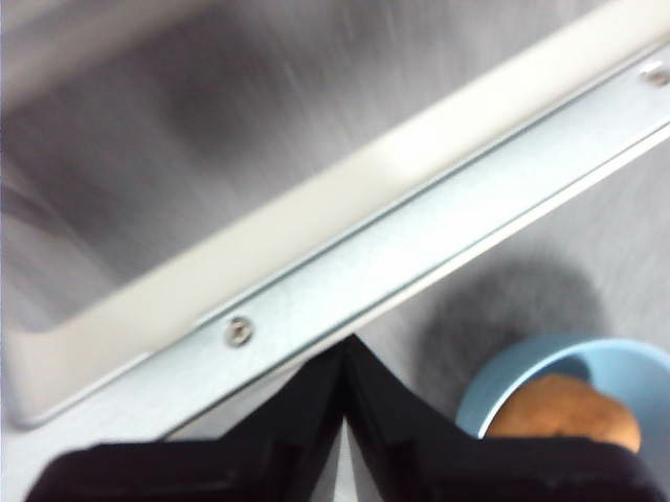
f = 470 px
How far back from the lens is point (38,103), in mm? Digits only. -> 216
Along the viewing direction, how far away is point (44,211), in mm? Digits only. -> 221
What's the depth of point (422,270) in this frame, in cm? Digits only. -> 11.7
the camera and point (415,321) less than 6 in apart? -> No
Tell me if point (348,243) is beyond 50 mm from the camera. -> Yes
